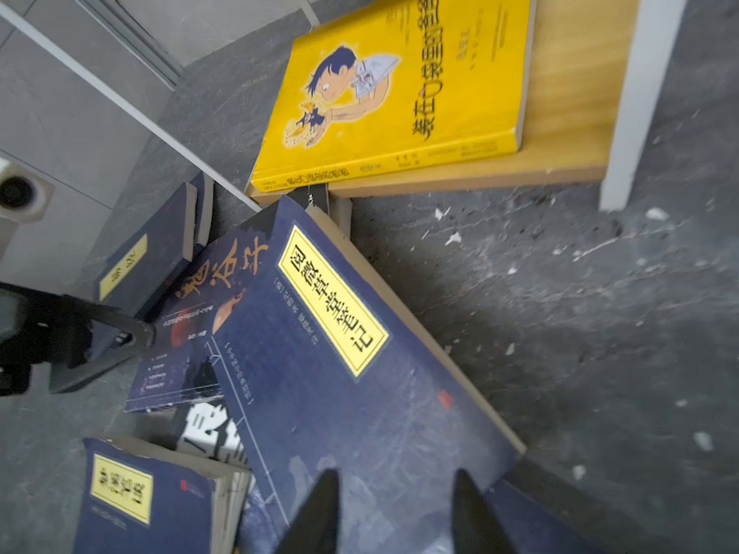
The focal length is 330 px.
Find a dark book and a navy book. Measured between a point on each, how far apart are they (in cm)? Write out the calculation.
Dark book: at (162, 500), depth ≈ 22.0 cm
Navy book: at (345, 391), depth ≈ 17.7 cm
Difference across the image ≈ 15.1 cm
Depth difference = 22.0 − 17.7 = 4.3 cm
Straight-line distance = √(difference across the image² + depth difference²) = √(15.1² + 4.3²) = 15.7 cm
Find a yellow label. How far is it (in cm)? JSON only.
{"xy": [358, 336], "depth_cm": 17.9}
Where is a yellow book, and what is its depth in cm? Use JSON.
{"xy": [404, 93], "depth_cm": 22.2}
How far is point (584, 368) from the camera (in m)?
0.168
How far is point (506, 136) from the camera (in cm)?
17.3
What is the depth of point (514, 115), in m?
0.173
